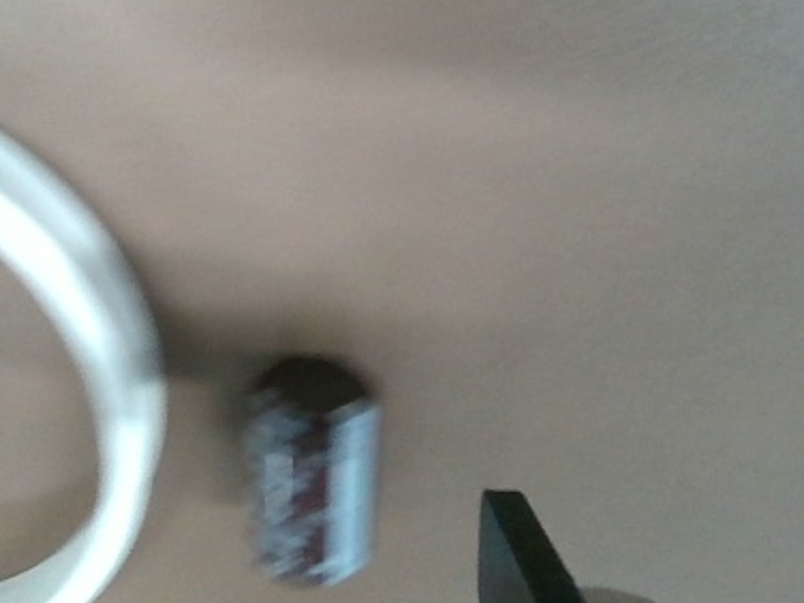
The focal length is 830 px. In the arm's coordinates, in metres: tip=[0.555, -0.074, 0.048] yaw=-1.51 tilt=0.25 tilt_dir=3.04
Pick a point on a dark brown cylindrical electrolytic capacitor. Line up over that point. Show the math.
Dark brown cylindrical electrolytic capacitor: pixel (315, 415)
Going straight down, the gripper lands at: (247, 447)
Offset right in the image: about 0.016 m
Offset up in the image: about 0.011 m
Image right, in the arm's axes = (cos(yaw), sin(yaw)) = (cos(-1.51), sin(-1.51)) = (0.061, -0.998)
Image up, in the arm's axes = (-sin(yaw), cos(yaw)) = (0.998, 0.061)
Move = offset right * image right + offset up * image up = 0.016 * (0.061, -0.998) + 0.011 * (0.998, 0.061) = (0.012, -0.015) m
New position = tip + move = (0.555, -0.074) + (0.012, -0.015) = (0.567, -0.089) m
Distance to move = sqrt(0.012^2 + (-0.015)^2) = 0.019 m
Lined up to begin with (within 0.02 m)? 0.019 < 0.02, so yes
